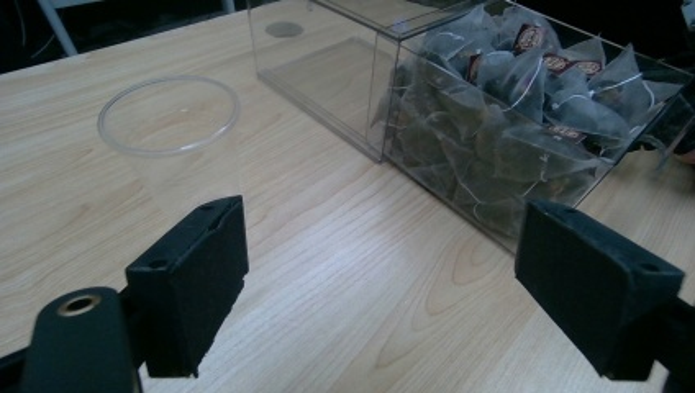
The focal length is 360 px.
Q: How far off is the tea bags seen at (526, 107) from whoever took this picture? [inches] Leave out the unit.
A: 8.5
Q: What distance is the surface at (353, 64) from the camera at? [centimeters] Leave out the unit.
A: 26.8
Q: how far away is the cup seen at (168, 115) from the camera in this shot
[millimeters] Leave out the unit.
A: 220
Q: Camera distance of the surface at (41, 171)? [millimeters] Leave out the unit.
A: 278
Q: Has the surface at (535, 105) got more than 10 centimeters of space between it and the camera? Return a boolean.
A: true
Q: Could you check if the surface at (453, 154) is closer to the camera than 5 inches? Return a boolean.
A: false
